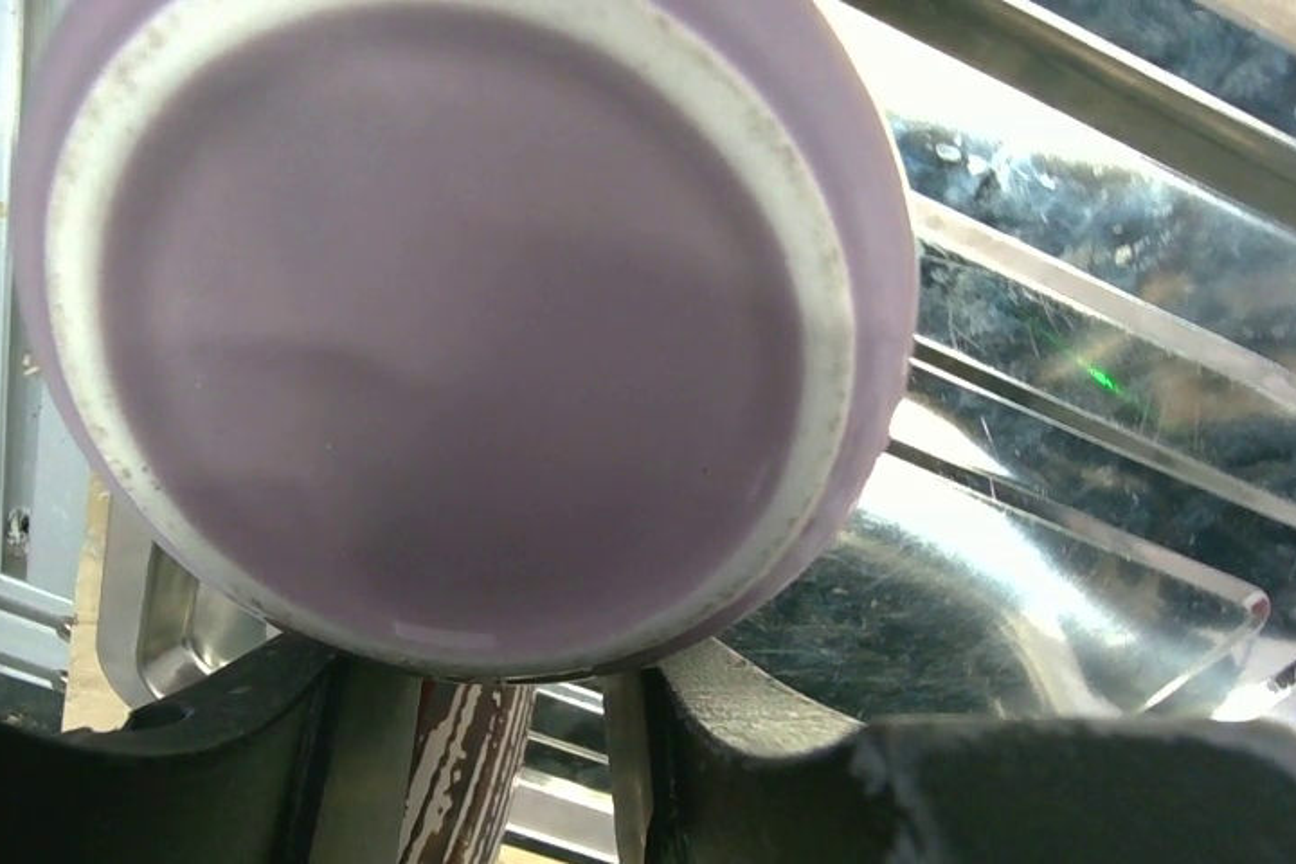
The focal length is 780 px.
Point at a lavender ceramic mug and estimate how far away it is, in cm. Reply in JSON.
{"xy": [468, 252], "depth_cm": 6.7}
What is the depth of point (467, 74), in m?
0.062
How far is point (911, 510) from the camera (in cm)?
17.4
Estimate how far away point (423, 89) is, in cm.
6.3
